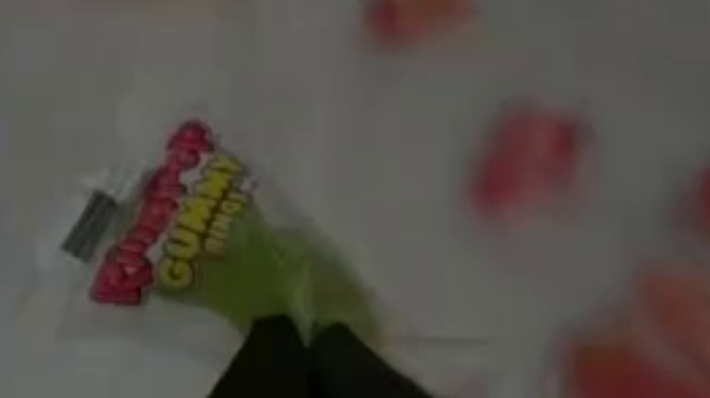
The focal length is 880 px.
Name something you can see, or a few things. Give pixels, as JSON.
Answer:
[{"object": "green gummy packet", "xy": [223, 247]}]

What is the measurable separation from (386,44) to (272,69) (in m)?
0.045

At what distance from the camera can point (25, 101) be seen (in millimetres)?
284

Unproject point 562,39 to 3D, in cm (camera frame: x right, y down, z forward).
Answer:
(7.6, -6.0, 34.5)

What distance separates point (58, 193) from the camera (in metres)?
0.263

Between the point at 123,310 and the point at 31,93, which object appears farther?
the point at 31,93

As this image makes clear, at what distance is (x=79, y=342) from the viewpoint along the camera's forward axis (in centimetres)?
23.3

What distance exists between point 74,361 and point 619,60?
0.742 ft

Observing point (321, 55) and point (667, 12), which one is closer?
point (321, 55)

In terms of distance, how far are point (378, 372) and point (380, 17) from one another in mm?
261

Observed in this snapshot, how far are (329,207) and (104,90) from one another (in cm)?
8.8

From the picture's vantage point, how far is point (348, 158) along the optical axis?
292 millimetres

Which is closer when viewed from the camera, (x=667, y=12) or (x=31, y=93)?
(x=31, y=93)

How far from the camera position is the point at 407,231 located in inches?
10.89

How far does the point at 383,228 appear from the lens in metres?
0.275

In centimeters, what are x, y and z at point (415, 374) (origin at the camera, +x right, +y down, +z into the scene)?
(1.6, 4.9, 24.5)

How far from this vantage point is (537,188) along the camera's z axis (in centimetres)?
29.5

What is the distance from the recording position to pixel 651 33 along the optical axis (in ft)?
1.162
